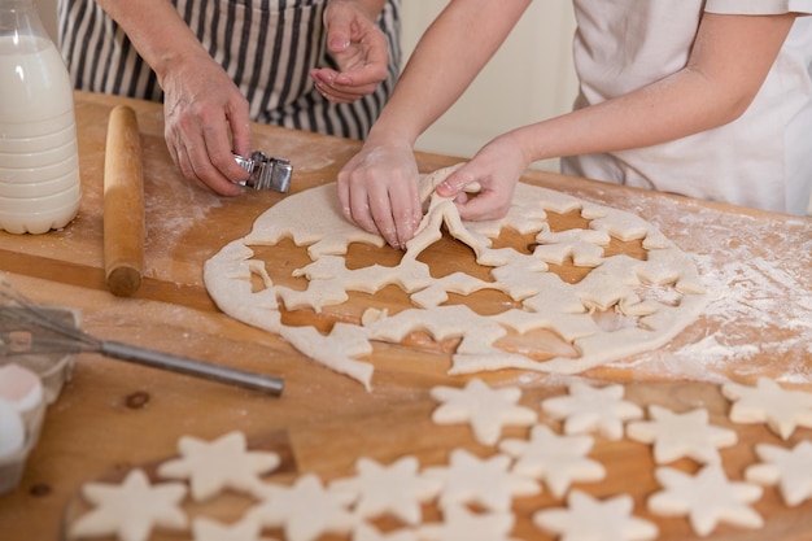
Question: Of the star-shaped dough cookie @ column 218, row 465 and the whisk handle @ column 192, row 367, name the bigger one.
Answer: The whisk handle

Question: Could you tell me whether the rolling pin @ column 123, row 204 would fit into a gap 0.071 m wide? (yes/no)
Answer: Yes

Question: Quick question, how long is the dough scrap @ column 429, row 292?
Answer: Around 0.40 m

